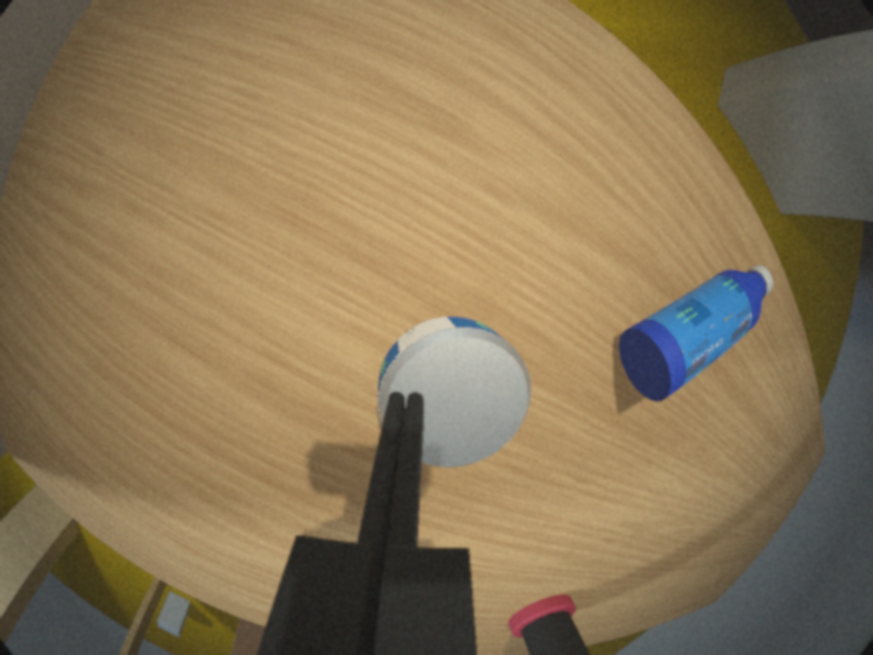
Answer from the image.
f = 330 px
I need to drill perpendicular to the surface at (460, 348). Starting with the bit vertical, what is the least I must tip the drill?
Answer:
0 deg
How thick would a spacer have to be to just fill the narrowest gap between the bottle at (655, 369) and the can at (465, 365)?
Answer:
3.2 inches
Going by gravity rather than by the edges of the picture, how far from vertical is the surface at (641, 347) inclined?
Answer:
0 deg
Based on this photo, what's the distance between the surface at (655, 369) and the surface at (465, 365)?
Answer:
5.0 inches
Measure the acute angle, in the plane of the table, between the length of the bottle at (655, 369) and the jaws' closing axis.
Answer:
23 deg
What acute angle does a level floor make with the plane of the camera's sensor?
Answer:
17 deg
